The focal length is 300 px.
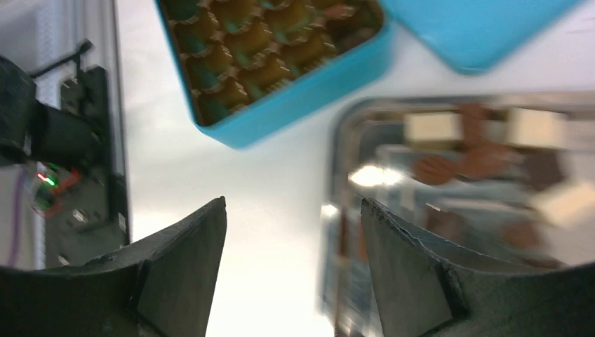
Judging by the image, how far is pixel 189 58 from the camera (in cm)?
27.3

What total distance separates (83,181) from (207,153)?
0.154 m

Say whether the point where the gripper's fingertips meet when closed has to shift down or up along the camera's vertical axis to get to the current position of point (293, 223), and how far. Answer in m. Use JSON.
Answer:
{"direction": "down", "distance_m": 0.032}

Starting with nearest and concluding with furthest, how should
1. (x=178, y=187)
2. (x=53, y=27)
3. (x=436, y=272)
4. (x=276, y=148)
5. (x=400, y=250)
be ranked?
(x=436, y=272), (x=400, y=250), (x=276, y=148), (x=178, y=187), (x=53, y=27)

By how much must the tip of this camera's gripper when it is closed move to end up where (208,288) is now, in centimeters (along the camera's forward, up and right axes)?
(-3.2, -2.9, -3.3)

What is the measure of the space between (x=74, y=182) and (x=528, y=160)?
0.437m

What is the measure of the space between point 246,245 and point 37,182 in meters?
0.286

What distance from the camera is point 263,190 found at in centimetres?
28.6

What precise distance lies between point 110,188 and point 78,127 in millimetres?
72

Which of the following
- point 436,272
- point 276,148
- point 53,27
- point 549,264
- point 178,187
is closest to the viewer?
point 436,272

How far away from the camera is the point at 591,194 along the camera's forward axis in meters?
0.196

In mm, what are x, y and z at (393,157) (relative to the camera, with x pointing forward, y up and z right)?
(255, 10, 82)

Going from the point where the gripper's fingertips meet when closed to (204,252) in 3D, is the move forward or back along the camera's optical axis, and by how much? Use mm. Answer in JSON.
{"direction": "back", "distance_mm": 37}

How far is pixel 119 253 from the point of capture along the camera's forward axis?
83mm

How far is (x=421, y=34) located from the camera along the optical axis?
10.35 inches

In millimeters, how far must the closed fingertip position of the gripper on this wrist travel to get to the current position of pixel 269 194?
136

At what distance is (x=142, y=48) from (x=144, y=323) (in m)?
0.384

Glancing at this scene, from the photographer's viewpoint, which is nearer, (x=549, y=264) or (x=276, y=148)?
(x=549, y=264)

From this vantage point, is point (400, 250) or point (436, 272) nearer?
point (436, 272)

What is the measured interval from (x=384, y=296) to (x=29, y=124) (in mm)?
315

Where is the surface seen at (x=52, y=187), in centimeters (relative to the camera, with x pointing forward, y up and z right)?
(35.3, -2.1, -28.7)

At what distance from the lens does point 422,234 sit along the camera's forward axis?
0.097 metres

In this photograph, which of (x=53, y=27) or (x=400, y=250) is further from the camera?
(x=53, y=27)

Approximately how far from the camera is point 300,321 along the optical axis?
0.834 ft

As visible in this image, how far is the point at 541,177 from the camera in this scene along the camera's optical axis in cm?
20.7

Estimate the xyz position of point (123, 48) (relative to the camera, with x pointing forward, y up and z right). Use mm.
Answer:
(379, 153, -217)

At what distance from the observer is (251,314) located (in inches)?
10.55
